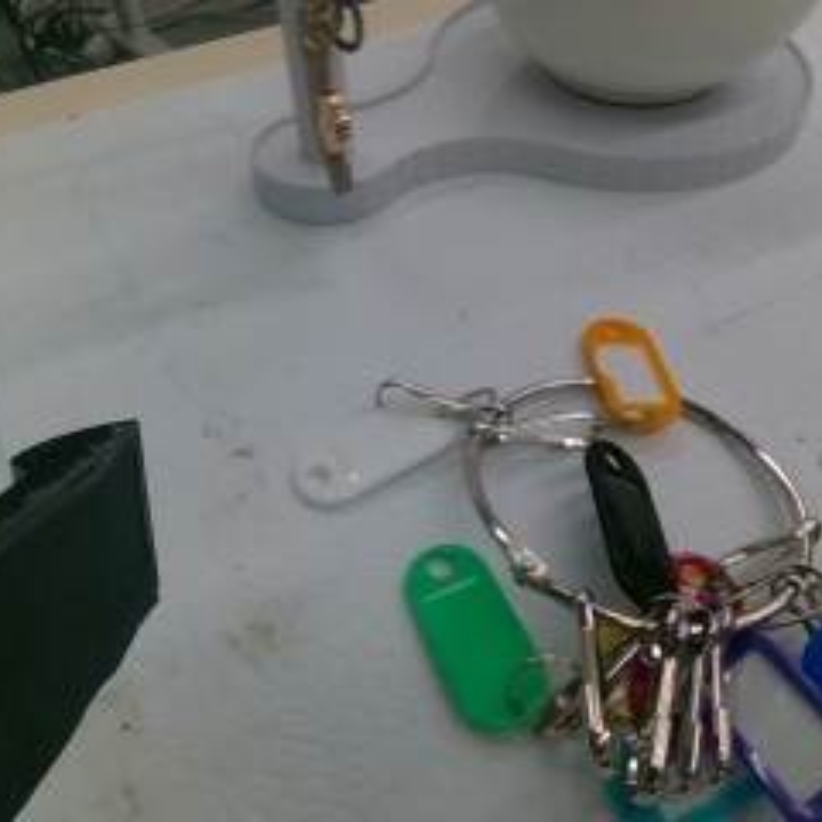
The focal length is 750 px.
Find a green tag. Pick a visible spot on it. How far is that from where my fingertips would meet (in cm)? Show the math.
Where the fingertips would meet: pixel (495, 460), depth ≈ 11.4 cm
Green tag: pixel (477, 645), depth ≈ 17.4 cm
Forward = object depth − fingertip depth = 17.4 − 11.4 = 6.0 cm
Right of the fingertips ≈ 0.1 cm
Down from the fingertips ≈ 4.7 cm
Total distance = √(forward² + right² + down²) = √(6.0² + 0.1² + 4.7²) = 7.6 cm
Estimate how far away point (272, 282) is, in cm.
25.9
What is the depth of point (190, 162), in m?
0.305
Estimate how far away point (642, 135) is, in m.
0.292
